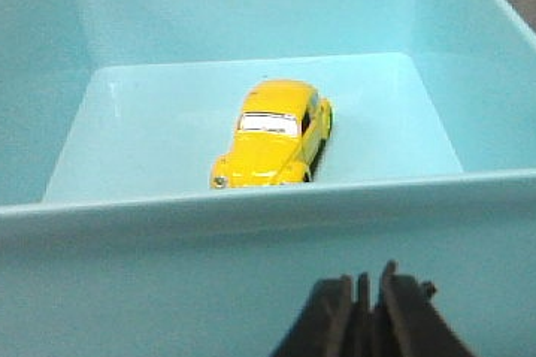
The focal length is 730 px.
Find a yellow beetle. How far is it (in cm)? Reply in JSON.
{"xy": [284, 124], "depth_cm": 36.9}
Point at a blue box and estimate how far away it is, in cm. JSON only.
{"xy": [75, 286], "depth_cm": 21.6}
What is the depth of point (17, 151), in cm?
34.6
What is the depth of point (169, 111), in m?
0.45
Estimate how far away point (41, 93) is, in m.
0.39
